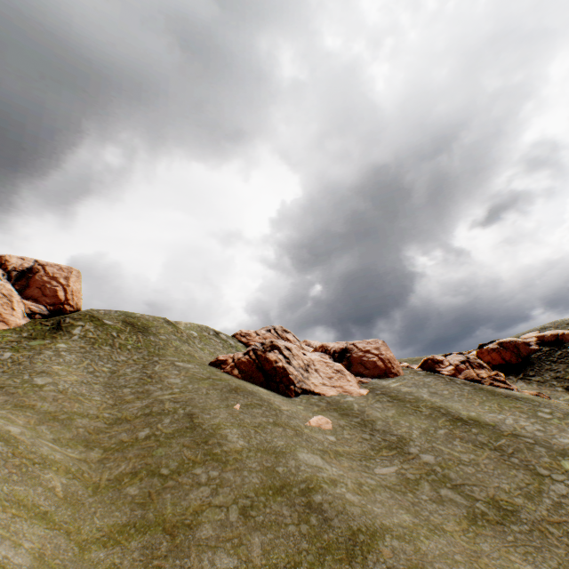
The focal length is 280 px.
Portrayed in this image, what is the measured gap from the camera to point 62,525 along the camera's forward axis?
1085 cm

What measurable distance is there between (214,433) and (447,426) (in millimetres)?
18963

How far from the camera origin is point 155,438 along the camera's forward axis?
17844 millimetres

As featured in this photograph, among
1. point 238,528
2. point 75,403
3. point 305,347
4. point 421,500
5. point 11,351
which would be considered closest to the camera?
point 238,528

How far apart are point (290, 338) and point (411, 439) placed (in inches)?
1573

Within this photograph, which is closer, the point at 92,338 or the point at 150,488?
the point at 150,488

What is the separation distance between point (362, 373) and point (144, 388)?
84.4 ft

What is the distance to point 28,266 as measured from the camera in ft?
132

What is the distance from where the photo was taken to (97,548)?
10438mm

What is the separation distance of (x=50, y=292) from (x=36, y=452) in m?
35.2

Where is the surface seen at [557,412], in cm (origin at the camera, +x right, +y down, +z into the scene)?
(2525, 1187, 2628)

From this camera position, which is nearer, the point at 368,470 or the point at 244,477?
the point at 244,477

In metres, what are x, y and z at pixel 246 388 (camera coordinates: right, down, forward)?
(-3.66, 10.11, 27.55)

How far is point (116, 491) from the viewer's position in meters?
13.5

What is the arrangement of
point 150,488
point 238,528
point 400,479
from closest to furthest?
point 238,528, point 150,488, point 400,479

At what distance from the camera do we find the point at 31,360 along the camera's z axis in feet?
88.1

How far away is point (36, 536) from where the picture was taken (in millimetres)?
9836

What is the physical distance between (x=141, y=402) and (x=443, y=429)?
24.5 metres

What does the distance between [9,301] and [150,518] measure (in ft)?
123

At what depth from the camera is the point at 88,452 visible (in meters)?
15.9

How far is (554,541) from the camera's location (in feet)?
43.7

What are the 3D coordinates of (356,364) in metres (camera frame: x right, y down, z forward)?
(9.73, 10.82, 38.69)
